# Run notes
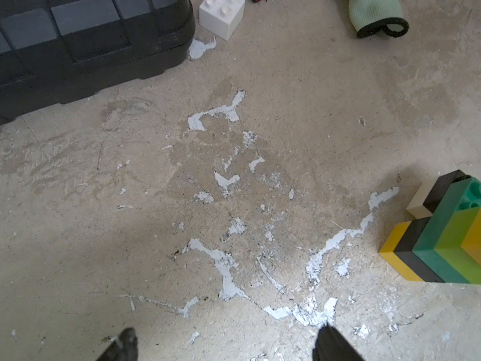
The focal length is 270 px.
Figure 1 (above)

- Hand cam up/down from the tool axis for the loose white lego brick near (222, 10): up
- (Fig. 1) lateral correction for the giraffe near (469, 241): right
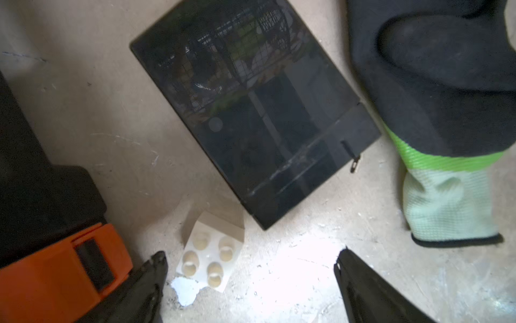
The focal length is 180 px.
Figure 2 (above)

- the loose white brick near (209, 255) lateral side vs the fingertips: left
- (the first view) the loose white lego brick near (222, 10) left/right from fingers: left 0.009 meters
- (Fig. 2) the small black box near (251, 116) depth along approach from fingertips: 0.020 meters
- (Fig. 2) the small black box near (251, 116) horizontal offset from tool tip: left 0.002 meters
